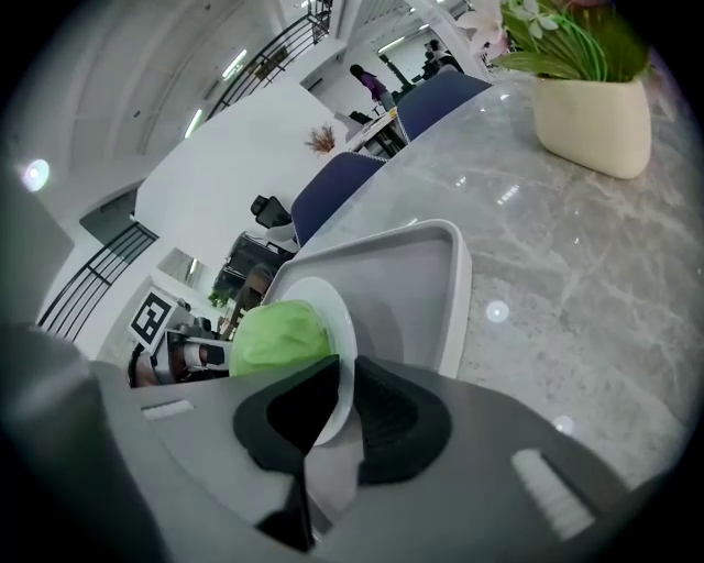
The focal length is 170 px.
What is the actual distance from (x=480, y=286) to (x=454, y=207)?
97 mm

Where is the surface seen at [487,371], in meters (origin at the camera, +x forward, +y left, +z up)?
(0.075, -0.084, -0.058)

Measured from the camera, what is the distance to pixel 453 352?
0.265ft

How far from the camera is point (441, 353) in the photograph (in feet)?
0.249

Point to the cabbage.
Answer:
(274,337)

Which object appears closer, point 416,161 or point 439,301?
point 439,301

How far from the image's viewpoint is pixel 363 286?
17.3cm

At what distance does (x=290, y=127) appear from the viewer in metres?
1.851

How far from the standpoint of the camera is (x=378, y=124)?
2.588ft

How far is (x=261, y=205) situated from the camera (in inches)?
89.55

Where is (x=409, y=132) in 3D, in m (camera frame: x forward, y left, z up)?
(0.370, -0.173, 0.410)

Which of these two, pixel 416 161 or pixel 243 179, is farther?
pixel 243 179

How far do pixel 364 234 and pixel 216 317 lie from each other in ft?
13.182

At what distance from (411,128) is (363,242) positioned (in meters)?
0.452

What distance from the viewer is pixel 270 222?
244.5cm

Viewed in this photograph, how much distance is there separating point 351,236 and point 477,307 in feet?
0.729

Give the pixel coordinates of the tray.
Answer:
[441, 275]

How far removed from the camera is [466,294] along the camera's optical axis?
0.315 ft

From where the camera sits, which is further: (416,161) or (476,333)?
(416,161)
